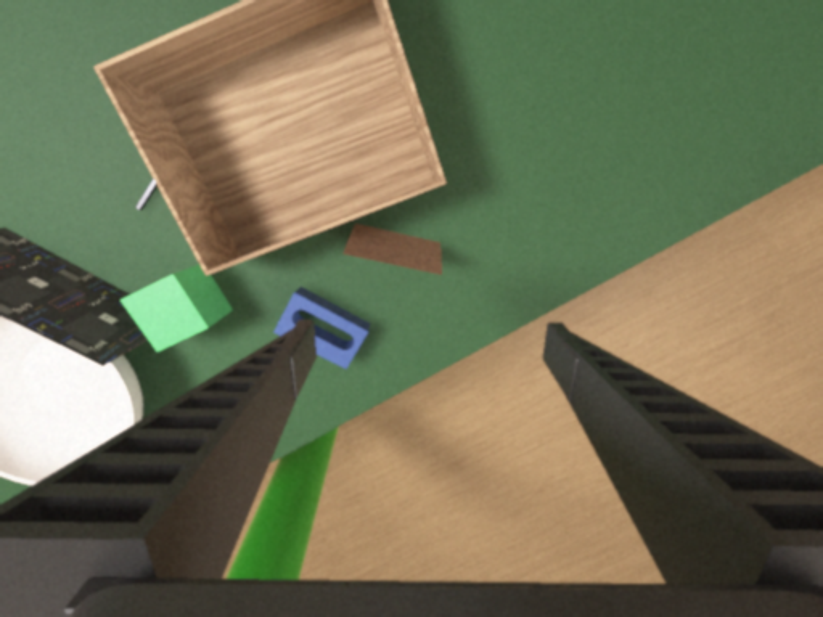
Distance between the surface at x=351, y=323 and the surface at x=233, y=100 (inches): 8
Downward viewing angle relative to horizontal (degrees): 73
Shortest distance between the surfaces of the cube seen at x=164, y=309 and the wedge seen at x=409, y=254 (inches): 5
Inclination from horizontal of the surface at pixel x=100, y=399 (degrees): 0
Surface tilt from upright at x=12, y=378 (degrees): 64
